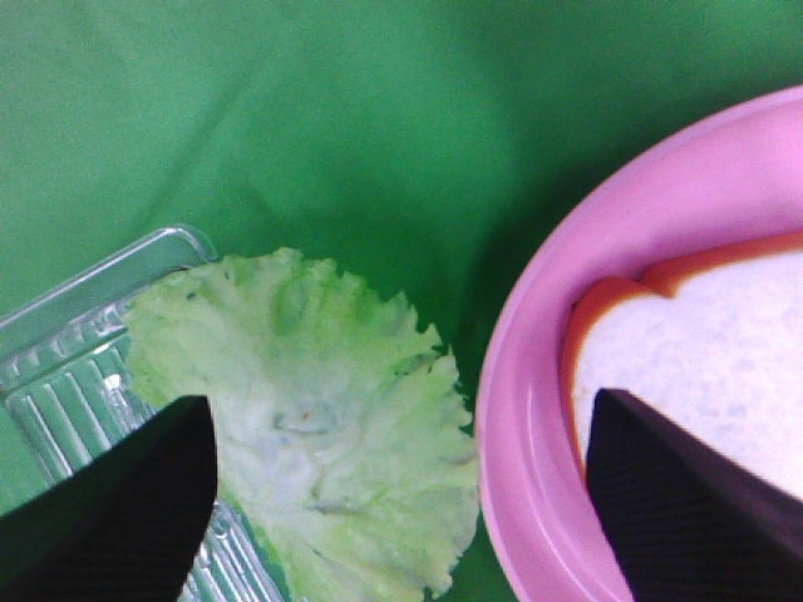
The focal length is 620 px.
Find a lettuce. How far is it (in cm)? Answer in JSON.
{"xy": [346, 463], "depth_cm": 17.0}
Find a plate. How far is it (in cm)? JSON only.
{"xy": [720, 182], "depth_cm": 18.1}
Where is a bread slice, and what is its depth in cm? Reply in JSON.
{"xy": [700, 337], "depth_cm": 17.5}
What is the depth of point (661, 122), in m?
0.196
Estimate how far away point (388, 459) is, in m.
0.170
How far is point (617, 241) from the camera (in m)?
0.189
